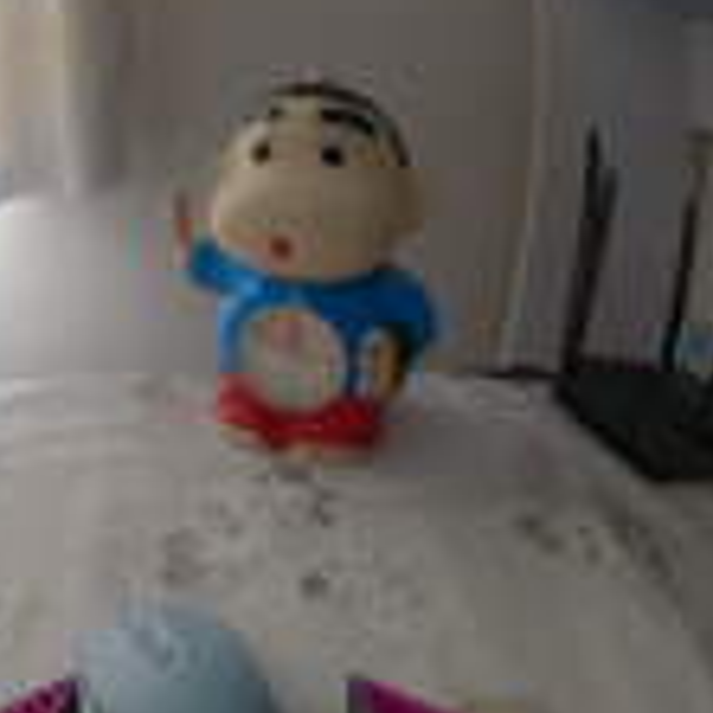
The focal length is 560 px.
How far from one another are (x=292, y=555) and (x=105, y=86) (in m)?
0.443

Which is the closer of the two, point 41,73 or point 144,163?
point 41,73

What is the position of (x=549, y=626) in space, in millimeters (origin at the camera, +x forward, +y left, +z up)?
(233, -98, -119)

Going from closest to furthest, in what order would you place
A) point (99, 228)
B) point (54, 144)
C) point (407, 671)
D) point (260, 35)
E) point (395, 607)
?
point (407, 671), point (395, 607), point (54, 144), point (260, 35), point (99, 228)

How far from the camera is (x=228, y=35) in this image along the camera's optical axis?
52.0cm

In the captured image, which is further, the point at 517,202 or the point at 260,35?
the point at 517,202

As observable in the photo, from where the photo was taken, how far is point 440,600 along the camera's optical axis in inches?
9.44

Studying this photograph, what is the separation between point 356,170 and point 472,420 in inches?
8.36

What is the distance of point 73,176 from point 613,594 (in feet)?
1.771

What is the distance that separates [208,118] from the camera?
55.1cm

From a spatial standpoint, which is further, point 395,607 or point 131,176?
point 131,176

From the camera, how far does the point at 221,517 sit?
269mm

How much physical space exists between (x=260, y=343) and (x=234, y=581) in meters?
0.131

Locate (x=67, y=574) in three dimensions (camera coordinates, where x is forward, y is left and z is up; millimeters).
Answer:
(214, 128, -96)

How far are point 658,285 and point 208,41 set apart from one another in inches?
24.16

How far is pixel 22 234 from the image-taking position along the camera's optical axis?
54.6 centimetres

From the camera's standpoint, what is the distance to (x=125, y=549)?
236 millimetres

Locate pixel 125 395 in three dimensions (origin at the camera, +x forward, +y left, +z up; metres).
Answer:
(0.371, 0.161, -0.024)

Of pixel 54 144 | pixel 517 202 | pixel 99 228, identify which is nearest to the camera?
pixel 54 144

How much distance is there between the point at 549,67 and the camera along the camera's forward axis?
0.557m

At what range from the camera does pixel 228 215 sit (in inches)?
10.70

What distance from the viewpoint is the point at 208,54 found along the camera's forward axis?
52.4 cm

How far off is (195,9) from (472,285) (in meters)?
0.445
